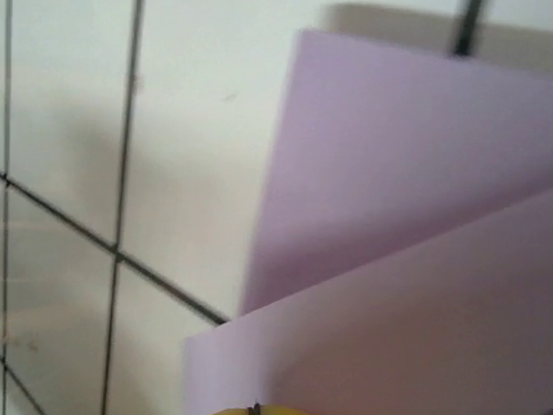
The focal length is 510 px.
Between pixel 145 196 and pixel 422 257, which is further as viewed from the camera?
pixel 145 196

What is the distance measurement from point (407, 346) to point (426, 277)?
0.011 meters

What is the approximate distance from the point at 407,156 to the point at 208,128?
0.057 meters

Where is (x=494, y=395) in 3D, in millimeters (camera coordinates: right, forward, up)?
(34, 79, -29)

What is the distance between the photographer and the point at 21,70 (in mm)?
210

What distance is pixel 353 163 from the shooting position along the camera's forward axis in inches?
4.11

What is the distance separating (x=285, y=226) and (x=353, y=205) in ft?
0.063

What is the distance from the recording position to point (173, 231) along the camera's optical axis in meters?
0.146

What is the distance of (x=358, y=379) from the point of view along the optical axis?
0.257ft

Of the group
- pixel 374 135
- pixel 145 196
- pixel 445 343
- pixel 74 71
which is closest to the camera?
pixel 445 343

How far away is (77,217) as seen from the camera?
0.185 meters

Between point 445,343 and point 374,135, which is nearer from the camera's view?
point 445,343

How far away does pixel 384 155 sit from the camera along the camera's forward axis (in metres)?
0.100

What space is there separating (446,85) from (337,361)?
0.051 metres

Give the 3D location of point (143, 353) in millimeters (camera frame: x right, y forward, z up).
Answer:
(-44, 162, -48)

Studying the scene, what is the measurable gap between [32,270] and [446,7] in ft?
0.646

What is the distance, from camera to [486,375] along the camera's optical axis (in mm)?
78

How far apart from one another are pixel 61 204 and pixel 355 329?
0.151 meters

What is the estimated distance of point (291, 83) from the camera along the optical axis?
11.4 cm

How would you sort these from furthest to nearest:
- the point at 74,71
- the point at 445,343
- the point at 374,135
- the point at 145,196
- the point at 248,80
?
the point at 74,71 → the point at 145,196 → the point at 248,80 → the point at 374,135 → the point at 445,343

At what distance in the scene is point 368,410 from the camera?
7.8cm

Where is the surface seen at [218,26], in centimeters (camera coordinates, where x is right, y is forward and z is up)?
(-1.4, 12.8, 4.4)

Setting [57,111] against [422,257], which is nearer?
[422,257]
